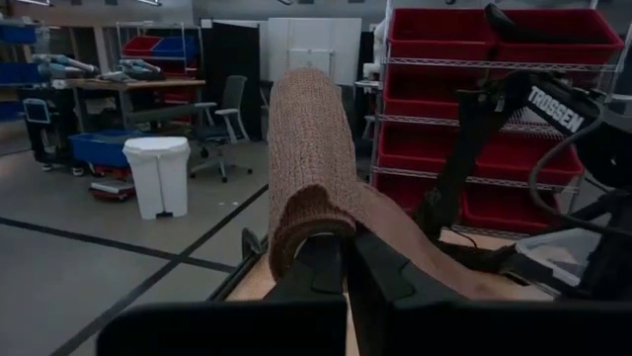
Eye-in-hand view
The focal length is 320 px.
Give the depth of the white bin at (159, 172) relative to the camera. 2483 mm
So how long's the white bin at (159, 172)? 660 mm
